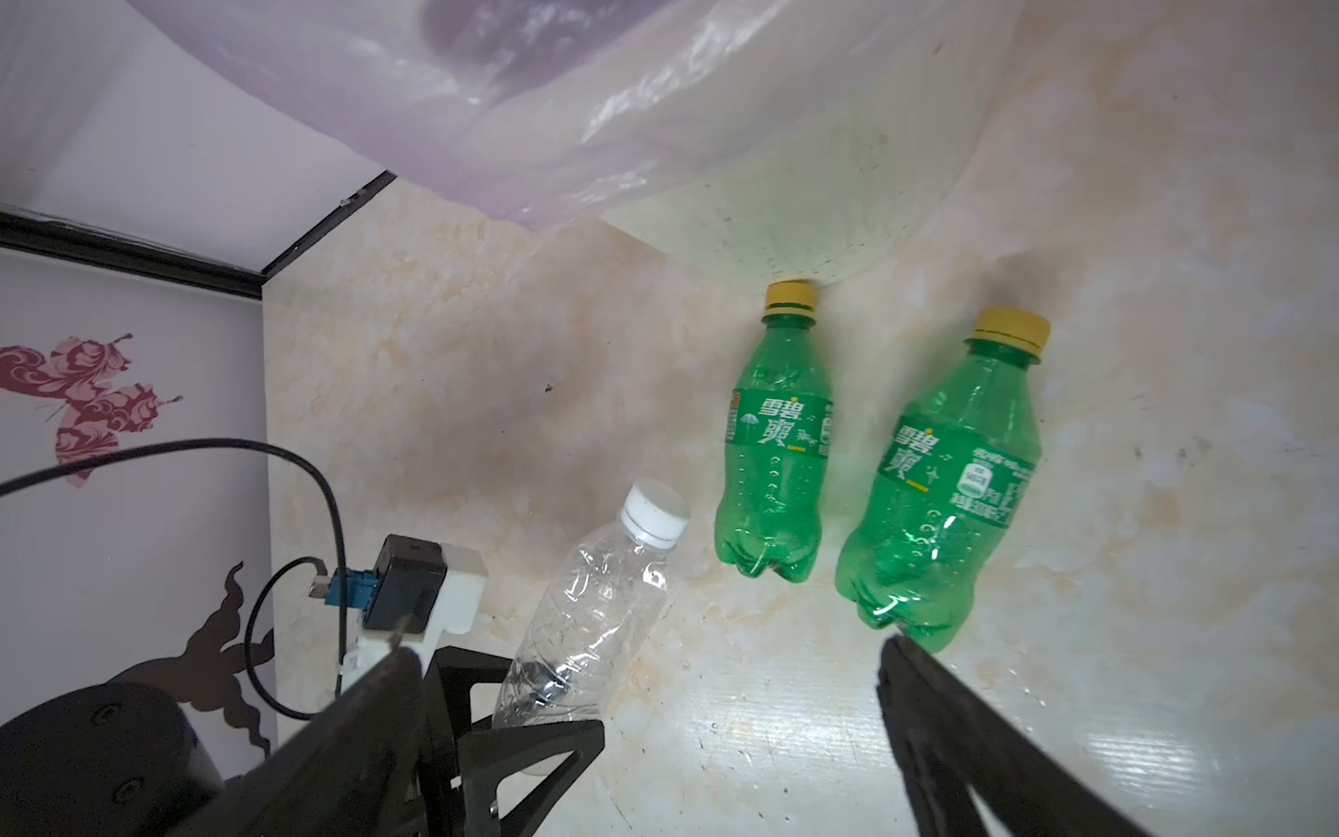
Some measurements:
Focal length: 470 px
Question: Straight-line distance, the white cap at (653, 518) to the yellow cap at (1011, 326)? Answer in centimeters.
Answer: About 20.1 cm apart.

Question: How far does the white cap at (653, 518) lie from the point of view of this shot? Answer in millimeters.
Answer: 271 mm, roughly.

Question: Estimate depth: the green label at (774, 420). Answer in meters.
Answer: Roughly 0.259 m.

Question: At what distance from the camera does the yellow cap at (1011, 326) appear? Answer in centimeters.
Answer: 22.2 cm or so.

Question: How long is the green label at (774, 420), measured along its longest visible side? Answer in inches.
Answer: I make the green label at (774, 420) about 2.2 in.

